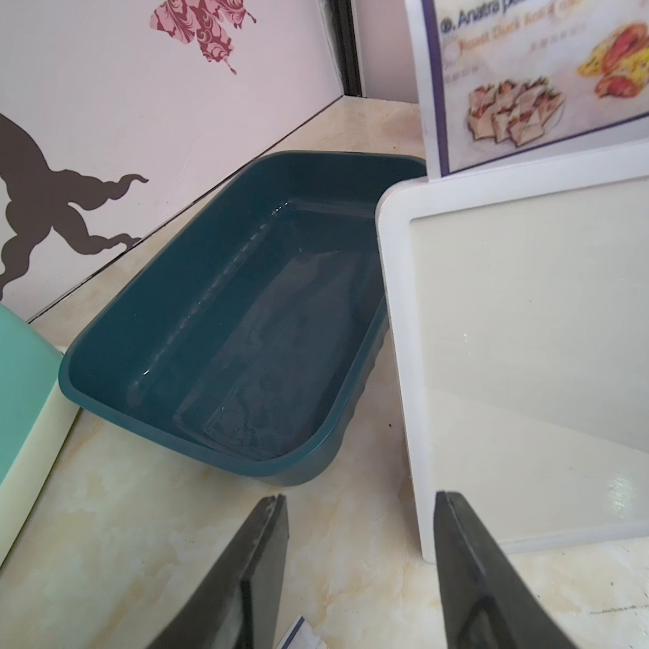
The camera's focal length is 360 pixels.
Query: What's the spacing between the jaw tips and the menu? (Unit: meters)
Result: approximately 0.128 meters
